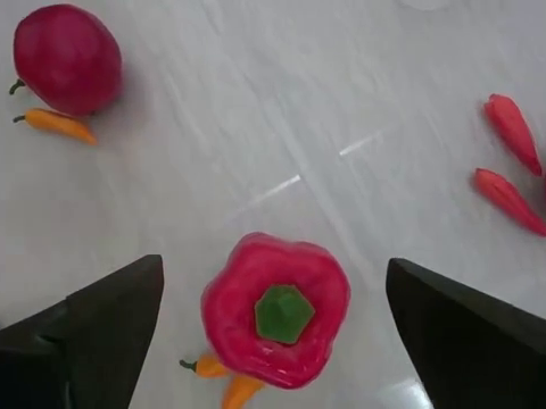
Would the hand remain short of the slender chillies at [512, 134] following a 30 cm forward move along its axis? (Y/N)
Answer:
N
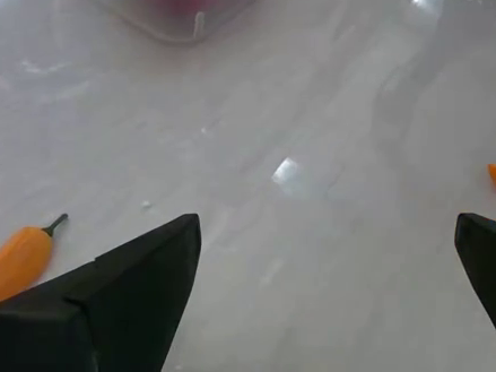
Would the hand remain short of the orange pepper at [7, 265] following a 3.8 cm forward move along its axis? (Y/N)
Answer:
N
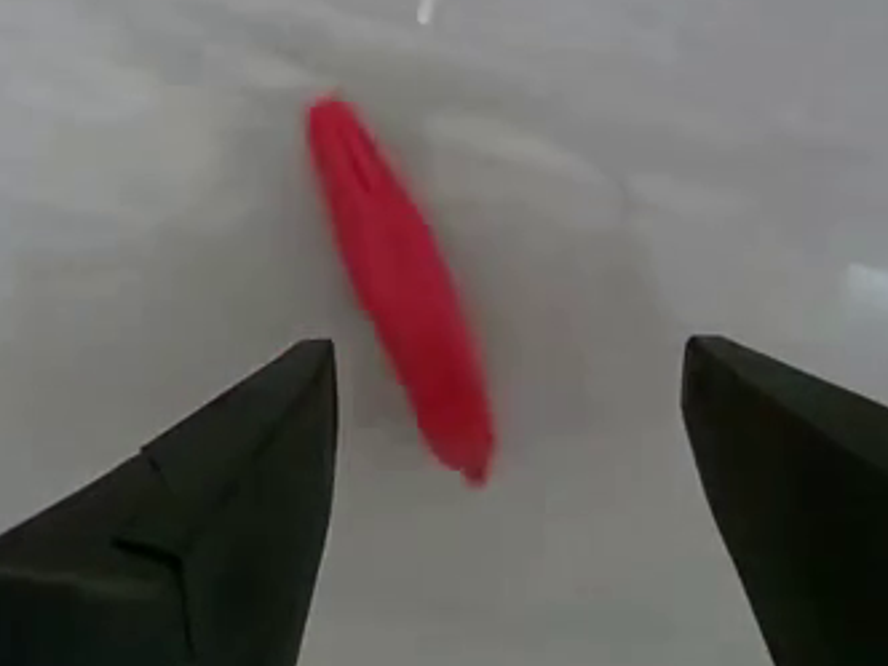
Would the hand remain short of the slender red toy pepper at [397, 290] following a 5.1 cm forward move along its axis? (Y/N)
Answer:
N
